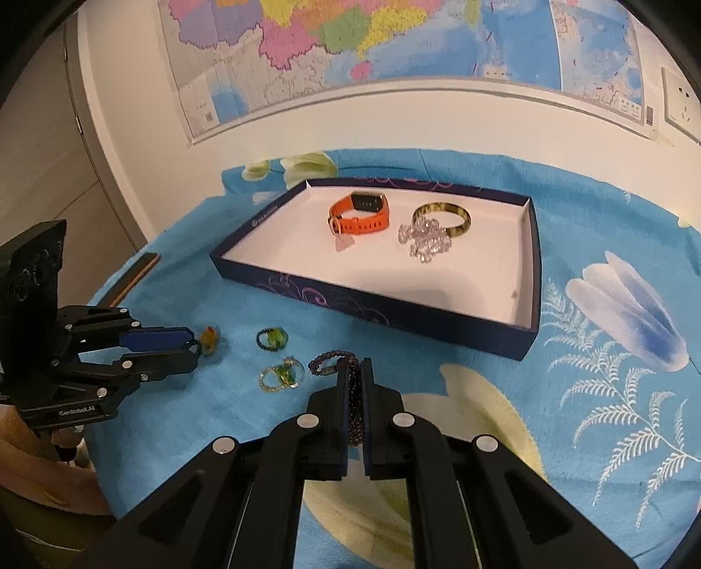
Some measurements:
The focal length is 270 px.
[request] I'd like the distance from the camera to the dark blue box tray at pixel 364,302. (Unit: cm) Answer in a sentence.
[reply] The dark blue box tray at pixel 364,302 lies at roughly 18.0 centimeters from the camera.
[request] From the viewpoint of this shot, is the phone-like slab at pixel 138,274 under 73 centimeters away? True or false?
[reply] True
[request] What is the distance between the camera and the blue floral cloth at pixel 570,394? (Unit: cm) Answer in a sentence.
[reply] The depth of the blue floral cloth at pixel 570,394 is 11.8 centimeters.
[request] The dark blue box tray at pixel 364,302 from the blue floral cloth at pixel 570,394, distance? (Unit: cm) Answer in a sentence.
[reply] The segment joining the dark blue box tray at pixel 364,302 and the blue floral cloth at pixel 570,394 has a length of 15.2 centimeters.
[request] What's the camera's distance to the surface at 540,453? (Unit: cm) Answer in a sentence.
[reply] From the viewpoint of this photo, the surface at 540,453 is 10.2 centimeters away.
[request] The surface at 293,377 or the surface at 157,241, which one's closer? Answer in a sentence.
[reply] In the depth comparison of the surface at 157,241 and the surface at 293,377, the closer one is the surface at 293,377.
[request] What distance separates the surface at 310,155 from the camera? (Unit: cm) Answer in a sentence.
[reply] Judging by eye, the surface at 310,155 is 41.8 centimeters from the camera.
